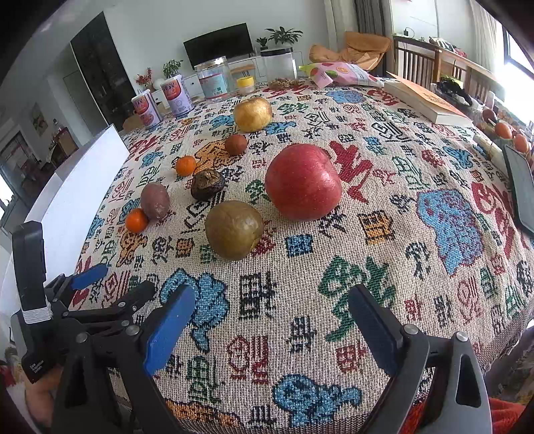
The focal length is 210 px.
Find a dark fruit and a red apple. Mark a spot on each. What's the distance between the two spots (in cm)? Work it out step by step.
Dark fruit: pixel (234, 226), depth ≈ 14.9 cm
Red apple: pixel (303, 184), depth ≈ 14.8 cm
Gap across the image ≈ 5.9 cm
Depth gap = 14.9 - 14.8 = 0.1 cm
Total distance = sqrt(gap across the image^2 + depth gap^2) = sqrt(5.9^2 + 0.1^2) = 5.9 cm
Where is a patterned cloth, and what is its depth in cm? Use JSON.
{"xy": [271, 350], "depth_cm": 13.0}
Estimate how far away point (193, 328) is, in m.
0.148
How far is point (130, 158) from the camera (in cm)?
39.3
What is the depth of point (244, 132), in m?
0.322
